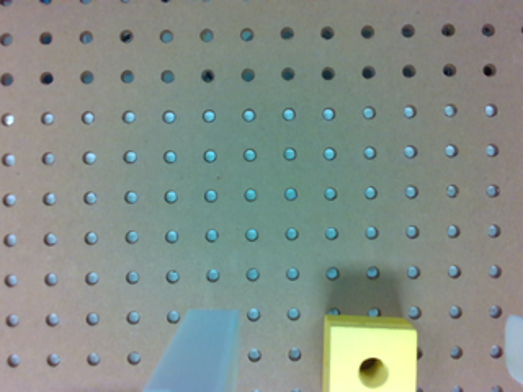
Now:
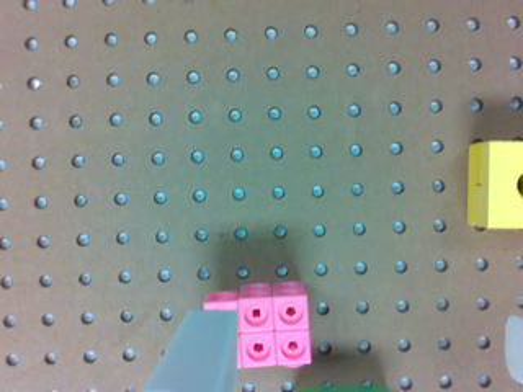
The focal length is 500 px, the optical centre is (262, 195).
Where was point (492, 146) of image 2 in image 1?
[334, 332]
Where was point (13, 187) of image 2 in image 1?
out of view
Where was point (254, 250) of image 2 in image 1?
out of view
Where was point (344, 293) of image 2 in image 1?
out of view
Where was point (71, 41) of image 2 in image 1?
out of view
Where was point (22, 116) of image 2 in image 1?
out of view
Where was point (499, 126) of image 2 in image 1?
[355, 296]
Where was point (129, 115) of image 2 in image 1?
out of view
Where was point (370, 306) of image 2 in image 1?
out of view
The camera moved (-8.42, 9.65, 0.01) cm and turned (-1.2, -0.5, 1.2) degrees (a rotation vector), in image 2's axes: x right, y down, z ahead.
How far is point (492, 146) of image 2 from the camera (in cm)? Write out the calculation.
In image 1: (334, 332)
Lens distortion: small
Without the rotation = (334, 332) rotated by (1.2, 0.5, -1.2) degrees = (341, 319)
Shift in y = 319 - 146 = 173 px
Pixels from centre = 319 - 195 = 124 px
Depth = (focal length * move down - pixels from centre * move ahead) / shift = (500 * 9.65 - 124 * 0.01) / 173 = (4825 - 1.24) / 173 = 4823.76 / 173 = 27.9 cm
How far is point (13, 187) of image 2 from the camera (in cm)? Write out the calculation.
In image 1: out of view, so can't triangulate
Depth by eye ≈ 31.4 cm
